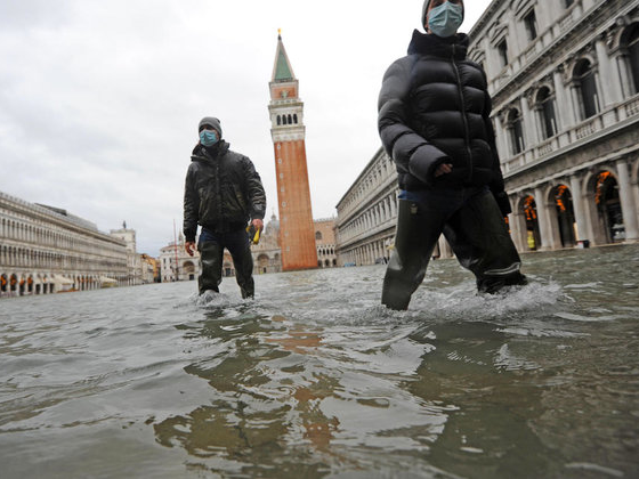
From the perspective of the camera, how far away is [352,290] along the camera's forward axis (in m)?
5.56

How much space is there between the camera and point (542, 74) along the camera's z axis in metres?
16.6

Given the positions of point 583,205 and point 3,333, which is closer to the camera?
point 3,333

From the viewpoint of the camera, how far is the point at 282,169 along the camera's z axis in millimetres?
55630

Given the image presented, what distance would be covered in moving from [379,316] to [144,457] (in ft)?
6.67

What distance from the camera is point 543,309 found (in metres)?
2.43

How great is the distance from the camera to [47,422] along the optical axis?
3.64 ft

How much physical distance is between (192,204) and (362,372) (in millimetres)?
3740

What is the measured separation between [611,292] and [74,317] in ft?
17.8

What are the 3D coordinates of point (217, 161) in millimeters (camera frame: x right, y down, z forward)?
(-1233, -939, 4568)

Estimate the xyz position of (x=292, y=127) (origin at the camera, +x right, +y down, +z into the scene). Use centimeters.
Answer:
(-403, -1640, 5623)

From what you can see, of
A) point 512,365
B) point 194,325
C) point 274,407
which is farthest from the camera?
point 194,325

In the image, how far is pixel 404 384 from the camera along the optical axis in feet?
4.24

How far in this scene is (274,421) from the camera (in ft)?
3.35

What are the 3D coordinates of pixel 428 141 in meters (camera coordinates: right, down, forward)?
(0.72, -0.65, 2.63)

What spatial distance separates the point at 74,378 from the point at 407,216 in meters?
2.13

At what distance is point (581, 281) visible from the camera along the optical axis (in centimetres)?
404

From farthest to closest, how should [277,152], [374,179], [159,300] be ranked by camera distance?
[277,152] → [374,179] → [159,300]

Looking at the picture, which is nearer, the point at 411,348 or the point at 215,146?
the point at 411,348

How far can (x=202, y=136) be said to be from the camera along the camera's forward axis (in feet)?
14.6

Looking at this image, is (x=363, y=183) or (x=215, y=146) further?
(x=363, y=183)

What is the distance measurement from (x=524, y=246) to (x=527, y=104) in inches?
249

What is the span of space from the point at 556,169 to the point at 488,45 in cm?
800
